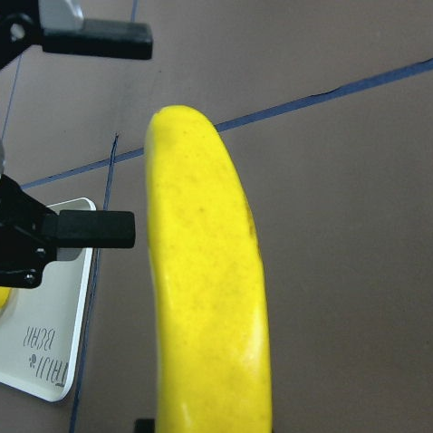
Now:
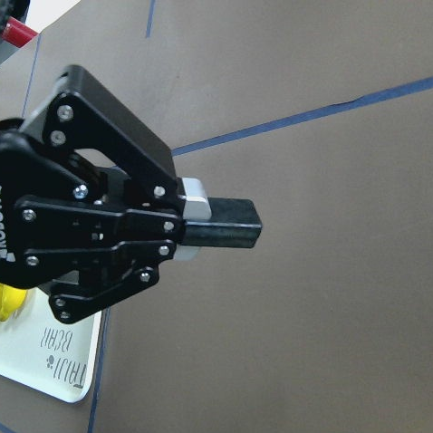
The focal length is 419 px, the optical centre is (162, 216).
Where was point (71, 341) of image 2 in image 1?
[53, 340]
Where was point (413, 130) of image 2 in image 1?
[390, 120]
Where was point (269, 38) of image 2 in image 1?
[249, 31]
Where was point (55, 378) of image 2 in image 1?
[37, 377]
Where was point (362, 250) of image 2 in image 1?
[340, 240]
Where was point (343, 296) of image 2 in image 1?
[322, 287]
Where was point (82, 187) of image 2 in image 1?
moved
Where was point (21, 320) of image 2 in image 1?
[4, 319]
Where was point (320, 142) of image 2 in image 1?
[299, 133]
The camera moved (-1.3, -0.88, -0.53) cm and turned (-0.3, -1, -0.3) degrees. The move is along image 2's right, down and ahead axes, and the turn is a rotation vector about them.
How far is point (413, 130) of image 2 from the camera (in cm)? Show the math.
Same point in image 1: (390, 120)
Lens distortion: small
Without the rotation = (390, 120) rotated by (0.3, 1, 0.3) degrees = (400, 118)
Disparity in x = 400 − 413 = -13 px
Pixels from centre = 400 − 162 = 238 px
Depth = (focal length × move right − pixels from centre × move ahead) / disparity = (419 × (-1.3) − 238 × (-0.53)) / (-13) = (-544.7 − (-126.14)) / (-13) = -418.56 / (-13) = 32.2 cm
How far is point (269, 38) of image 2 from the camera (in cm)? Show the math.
Same point in image 1: (249, 31)
Lens distortion: small
Without the rotation = (249, 31) rotated by (0.3, 1, 0.3) degrees = (258, 28)
Disparity in x = 258 − 269 = -11 px
Pixels from centre = 258 − 162 = 96 px
Depth = (focal length × move right − pixels from centre × move ahead) / disparity = (419 × (-1.3) − 96 × (-0.53)) / (-11) = (-544.7 − (-50.88)) / (-11) = -493.82 / (-11) = 44.9 cm
